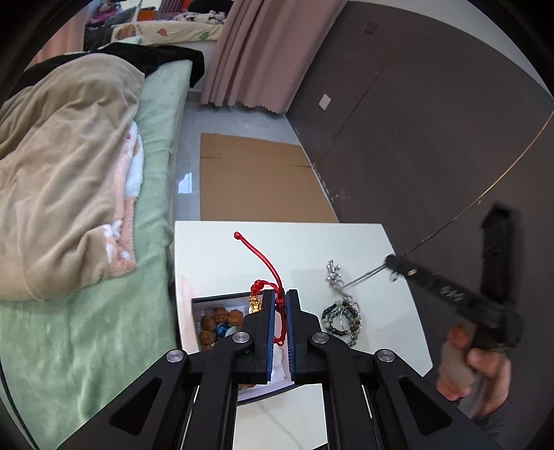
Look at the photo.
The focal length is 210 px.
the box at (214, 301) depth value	0.214 meters
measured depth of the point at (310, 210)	1.082 meters
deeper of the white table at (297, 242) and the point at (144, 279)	the white table at (297, 242)
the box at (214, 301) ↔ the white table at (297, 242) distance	0.186 meters
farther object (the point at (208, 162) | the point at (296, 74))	the point at (296, 74)
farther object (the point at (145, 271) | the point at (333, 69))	the point at (333, 69)
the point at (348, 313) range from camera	0.318 meters
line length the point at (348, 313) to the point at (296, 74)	1.542 meters
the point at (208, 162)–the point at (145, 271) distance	0.897 meters
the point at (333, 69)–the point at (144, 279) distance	1.462 meters
